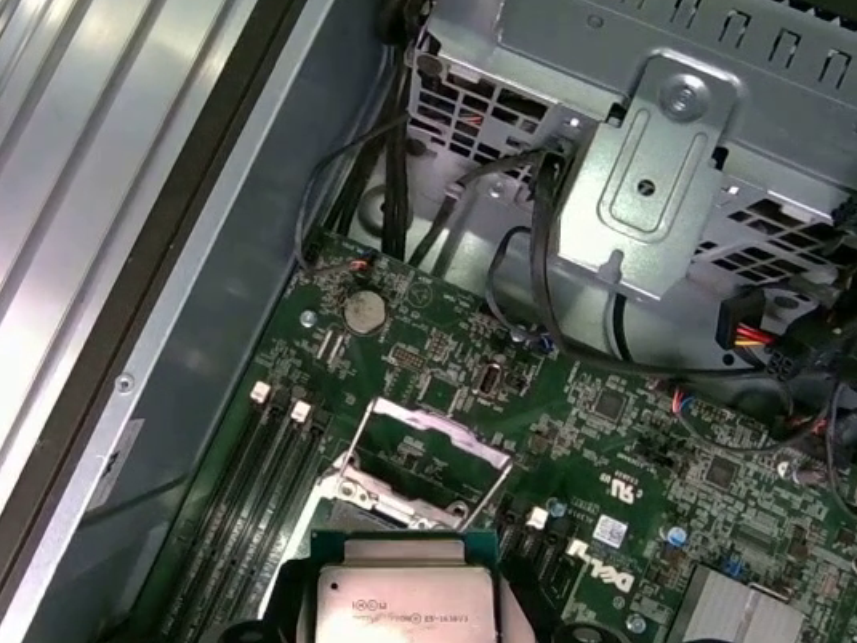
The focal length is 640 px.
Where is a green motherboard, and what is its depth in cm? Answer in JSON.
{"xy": [635, 520], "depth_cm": 29.0}
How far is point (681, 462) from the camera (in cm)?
29.2
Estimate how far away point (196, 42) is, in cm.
35.6
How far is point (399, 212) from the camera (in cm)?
32.1
